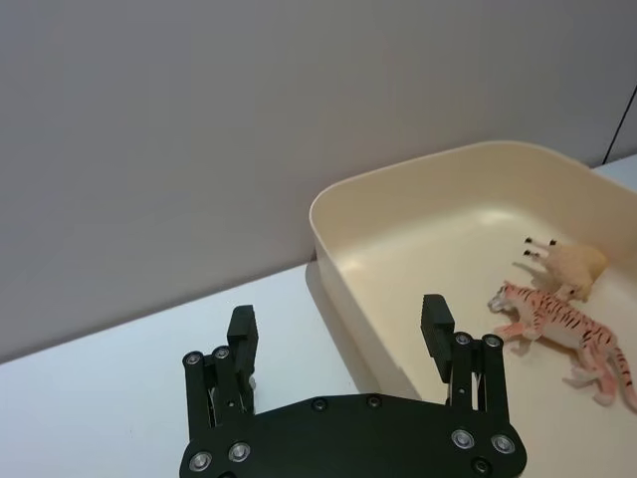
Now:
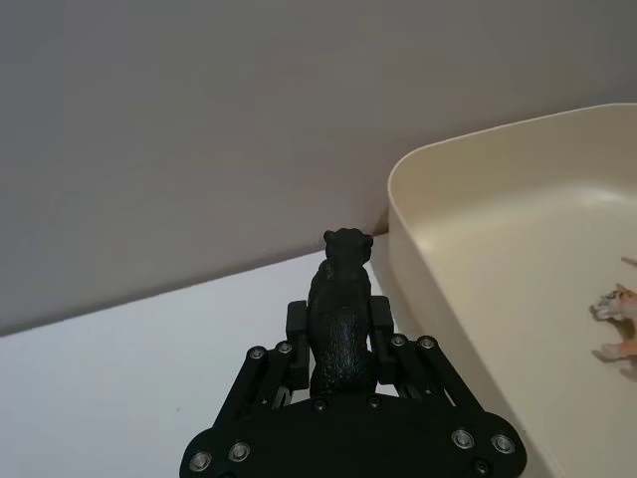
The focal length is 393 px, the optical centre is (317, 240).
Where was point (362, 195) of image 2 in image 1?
[292, 226]
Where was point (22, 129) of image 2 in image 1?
out of view
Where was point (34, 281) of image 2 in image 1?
out of view
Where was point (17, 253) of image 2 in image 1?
out of view
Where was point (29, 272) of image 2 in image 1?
out of view
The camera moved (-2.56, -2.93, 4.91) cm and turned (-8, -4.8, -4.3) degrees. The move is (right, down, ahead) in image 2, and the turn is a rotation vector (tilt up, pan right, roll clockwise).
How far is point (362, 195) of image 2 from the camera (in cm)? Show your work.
Same point in image 1: (292, 226)
Lens distortion: small
Without the rotation = (292, 226) rotated by (8, 4.8, 4.3) degrees = (328, 170)
Disparity in x = 328 − 362 = -34 px
Pixels from centre = 328 − 317 = 11 px
Depth = (focal length × move right − pixels from centre × move ahead) / disparity = (393 × (-2.56) − 11 × 4.91) / (-34) = (-1006.08 − 54.01) / (-34) = -1060.09 / (-34) = 31.2 cm
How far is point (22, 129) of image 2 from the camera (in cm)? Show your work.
Same point in image 1: out of view, so can't triangulate
Depth by eye ≈ 19.0 cm
